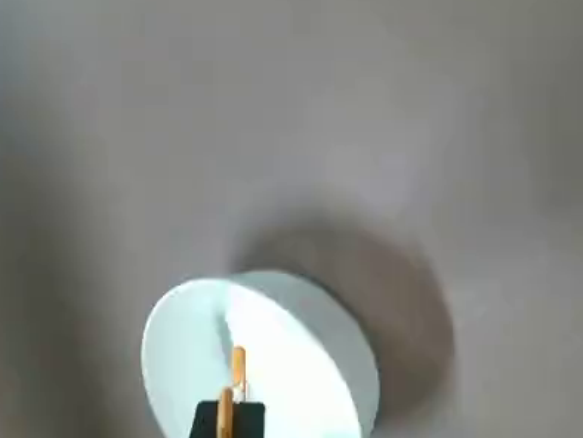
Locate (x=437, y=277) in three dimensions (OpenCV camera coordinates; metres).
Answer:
(0.059, 0.024, 0.234)

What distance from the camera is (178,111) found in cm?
28.1

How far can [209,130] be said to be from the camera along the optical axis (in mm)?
274

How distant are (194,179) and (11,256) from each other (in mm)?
193

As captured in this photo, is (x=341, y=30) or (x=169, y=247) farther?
(x=169, y=247)

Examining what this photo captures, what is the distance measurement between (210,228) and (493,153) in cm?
14.2

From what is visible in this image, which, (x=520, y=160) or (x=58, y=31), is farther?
(x=58, y=31)

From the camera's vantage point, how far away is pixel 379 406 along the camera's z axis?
266 mm

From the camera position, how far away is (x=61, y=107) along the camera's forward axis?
326 millimetres

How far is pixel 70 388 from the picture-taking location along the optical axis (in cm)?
40.4

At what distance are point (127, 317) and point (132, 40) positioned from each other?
0.16 metres

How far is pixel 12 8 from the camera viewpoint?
325mm

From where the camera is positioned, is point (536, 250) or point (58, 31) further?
point (58, 31)

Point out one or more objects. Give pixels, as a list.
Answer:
- bowl (309, 360)
- brush (231, 388)

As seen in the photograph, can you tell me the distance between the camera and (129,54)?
0.29m

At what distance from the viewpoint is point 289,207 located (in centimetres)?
26.3

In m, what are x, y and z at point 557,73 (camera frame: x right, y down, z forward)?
(0.087, -0.048, 0.193)

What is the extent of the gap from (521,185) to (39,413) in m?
0.40
